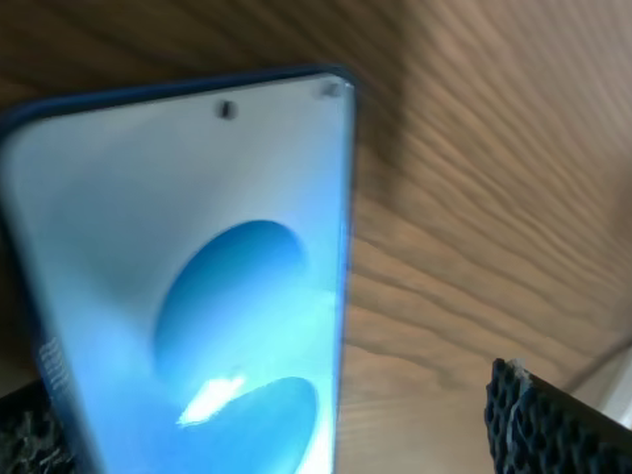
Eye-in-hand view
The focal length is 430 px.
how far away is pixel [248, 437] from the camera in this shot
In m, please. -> From the viewpoint of this photo, pixel [248, 437] is 0.116 meters away.
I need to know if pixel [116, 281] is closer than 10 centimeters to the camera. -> yep
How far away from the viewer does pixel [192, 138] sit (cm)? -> Measured from the camera, pixel [192, 138] is 7.9 centimeters away.
